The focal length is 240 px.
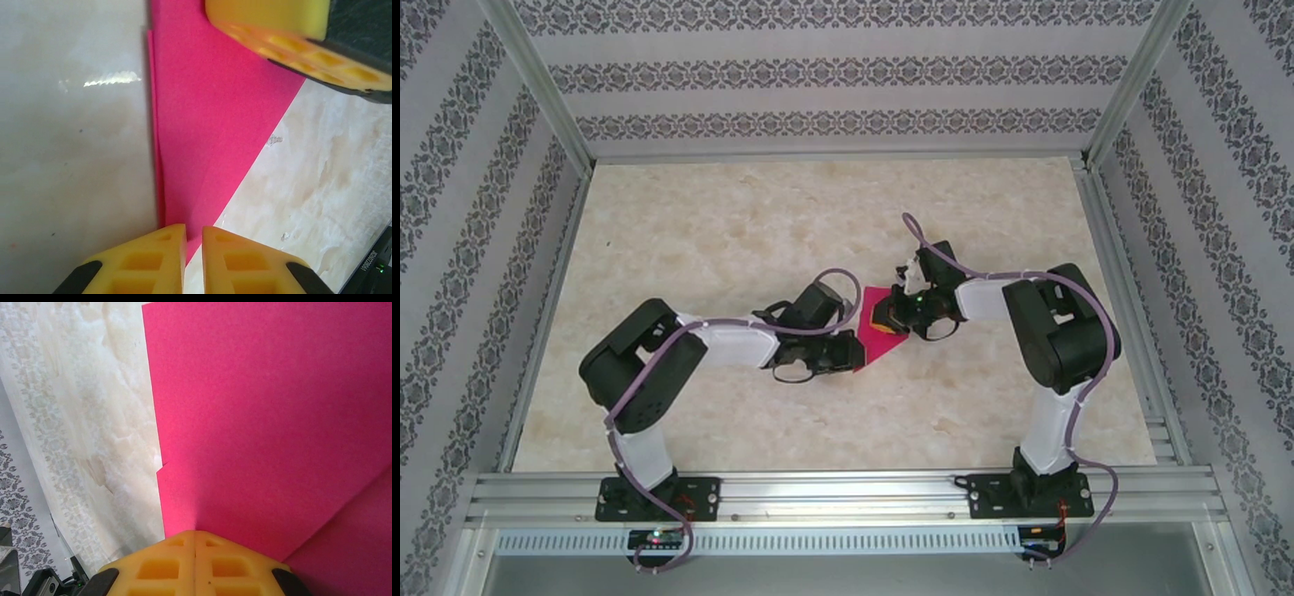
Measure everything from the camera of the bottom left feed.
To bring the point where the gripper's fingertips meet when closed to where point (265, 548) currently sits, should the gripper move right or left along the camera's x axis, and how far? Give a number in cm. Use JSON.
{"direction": "right", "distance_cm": 1.9}

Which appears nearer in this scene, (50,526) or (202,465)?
(202,465)

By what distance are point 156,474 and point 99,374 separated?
57 mm

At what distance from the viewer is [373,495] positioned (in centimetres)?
4.4

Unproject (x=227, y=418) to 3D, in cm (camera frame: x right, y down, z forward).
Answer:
(0.8, -0.9, 6.4)

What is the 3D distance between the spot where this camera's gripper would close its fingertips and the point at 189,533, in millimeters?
10

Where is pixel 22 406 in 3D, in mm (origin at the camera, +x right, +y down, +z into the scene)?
(-265, -69, 365)

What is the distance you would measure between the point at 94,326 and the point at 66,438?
136 mm

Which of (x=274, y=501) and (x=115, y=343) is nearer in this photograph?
(x=274, y=501)

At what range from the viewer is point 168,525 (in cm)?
11.0

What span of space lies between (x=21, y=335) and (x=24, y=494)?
50.0 centimetres

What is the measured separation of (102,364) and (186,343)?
6.0 centimetres

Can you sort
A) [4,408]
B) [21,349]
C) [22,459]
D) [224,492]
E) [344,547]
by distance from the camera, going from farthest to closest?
[22,459] → [4,408] → [21,349] → [224,492] → [344,547]

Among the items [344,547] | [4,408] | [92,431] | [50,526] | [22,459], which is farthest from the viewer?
[50,526]

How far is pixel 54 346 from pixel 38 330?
33mm

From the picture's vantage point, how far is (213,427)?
0.069 meters

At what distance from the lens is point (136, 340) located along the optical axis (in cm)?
8.4

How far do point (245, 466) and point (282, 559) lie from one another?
0.091 ft

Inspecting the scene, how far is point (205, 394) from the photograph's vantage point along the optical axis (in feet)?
0.220

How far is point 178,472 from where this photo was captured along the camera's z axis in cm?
9.0

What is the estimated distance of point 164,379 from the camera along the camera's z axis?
0.079 m

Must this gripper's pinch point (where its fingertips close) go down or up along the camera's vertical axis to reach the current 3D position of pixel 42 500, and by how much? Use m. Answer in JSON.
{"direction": "down", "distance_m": 0.088}

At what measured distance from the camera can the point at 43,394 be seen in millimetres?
226

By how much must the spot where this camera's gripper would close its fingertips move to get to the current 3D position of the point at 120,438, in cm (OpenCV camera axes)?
(-3.8, -4.2, 2.7)

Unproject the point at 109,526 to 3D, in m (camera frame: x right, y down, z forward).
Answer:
(-0.070, 0.061, 0.193)

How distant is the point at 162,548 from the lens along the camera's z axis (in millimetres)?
75
